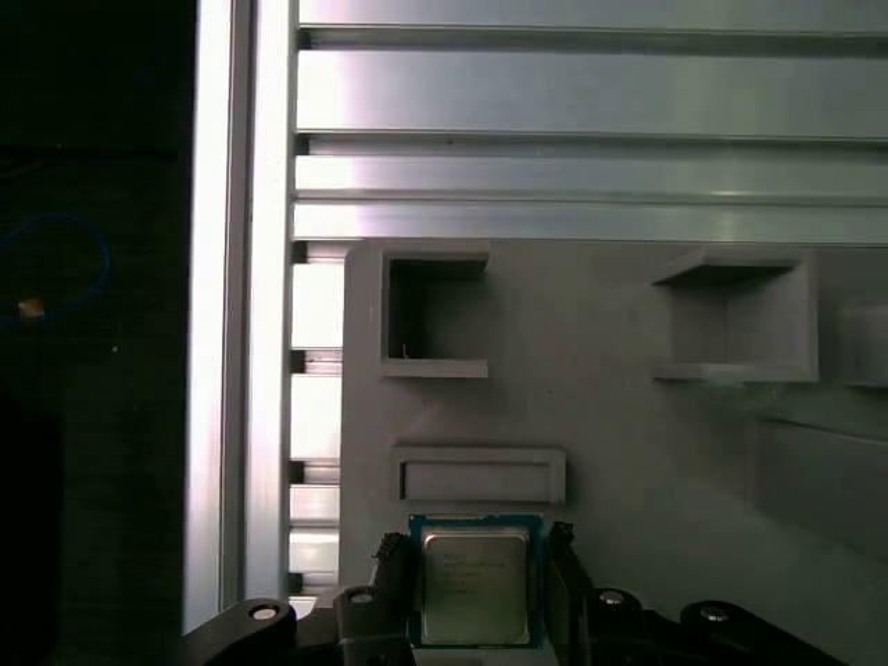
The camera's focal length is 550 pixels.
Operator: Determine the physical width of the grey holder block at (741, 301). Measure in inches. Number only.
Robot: 1.9
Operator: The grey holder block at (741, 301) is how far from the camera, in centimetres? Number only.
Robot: 18.4
